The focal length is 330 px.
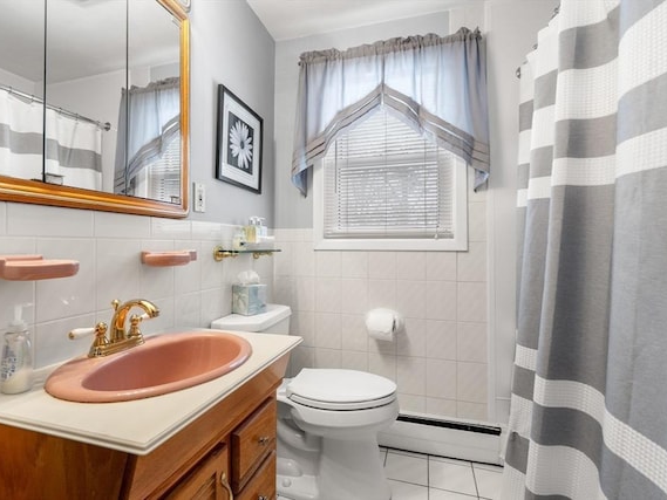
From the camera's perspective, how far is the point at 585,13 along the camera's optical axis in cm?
91

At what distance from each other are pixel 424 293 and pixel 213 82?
1482 mm

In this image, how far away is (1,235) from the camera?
0.71 m

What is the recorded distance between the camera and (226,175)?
155 centimetres

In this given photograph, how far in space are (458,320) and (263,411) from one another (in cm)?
123

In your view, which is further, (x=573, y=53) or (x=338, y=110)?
(x=338, y=110)

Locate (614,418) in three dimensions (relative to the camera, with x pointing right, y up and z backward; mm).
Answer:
(542, -326, -661)

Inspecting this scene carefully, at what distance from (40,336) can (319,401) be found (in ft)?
3.05

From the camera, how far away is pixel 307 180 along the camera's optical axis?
202 cm

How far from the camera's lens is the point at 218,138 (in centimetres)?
150

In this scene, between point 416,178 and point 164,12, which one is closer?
point 164,12

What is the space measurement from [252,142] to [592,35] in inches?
55.9

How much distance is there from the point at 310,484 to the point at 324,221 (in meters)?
1.31

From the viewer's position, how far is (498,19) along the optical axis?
5.72ft

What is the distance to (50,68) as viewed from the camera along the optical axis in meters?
0.82

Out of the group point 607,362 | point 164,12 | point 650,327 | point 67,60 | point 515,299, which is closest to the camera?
point 650,327

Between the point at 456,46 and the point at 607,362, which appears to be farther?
the point at 456,46

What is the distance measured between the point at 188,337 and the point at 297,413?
584 mm

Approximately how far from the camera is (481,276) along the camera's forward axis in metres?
1.78

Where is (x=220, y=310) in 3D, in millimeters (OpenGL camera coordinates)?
(-504, -272, -1471)

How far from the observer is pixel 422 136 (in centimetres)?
185

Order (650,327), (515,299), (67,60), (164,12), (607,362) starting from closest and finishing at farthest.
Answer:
(650,327)
(607,362)
(67,60)
(164,12)
(515,299)

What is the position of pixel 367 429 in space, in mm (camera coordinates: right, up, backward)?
(132, -708, -1321)
